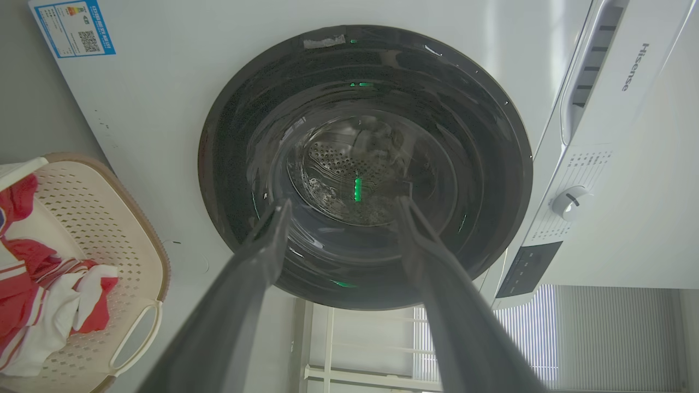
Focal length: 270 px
- the basket at (99,218) distance from lens: 40.6 cm
- proximity winner the surface at (104,259) vs the surface at (566,79): the surface at (566,79)
- the surface at (406,93) or the surface at (561,187) farther away: the surface at (561,187)
- which nearer the surface at (598,132) or the surface at (605,39): the surface at (605,39)
- estimated depth of the surface at (257,133): 38.1 cm
- the basket at (99,218) → the surface at (598,132) length: 76.5 cm
